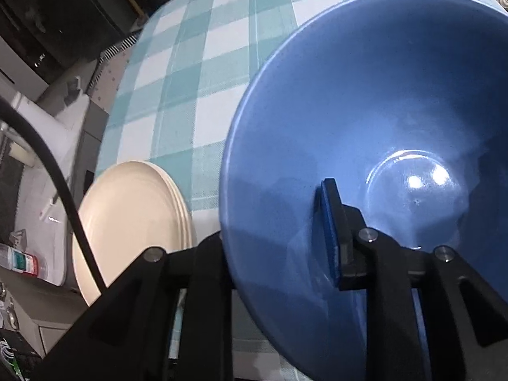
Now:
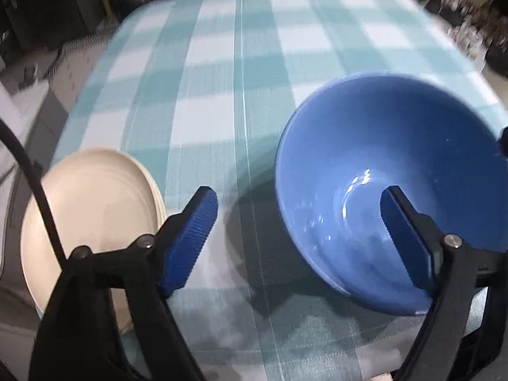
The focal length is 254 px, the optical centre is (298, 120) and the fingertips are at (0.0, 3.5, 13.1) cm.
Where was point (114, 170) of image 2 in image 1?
[144, 179]
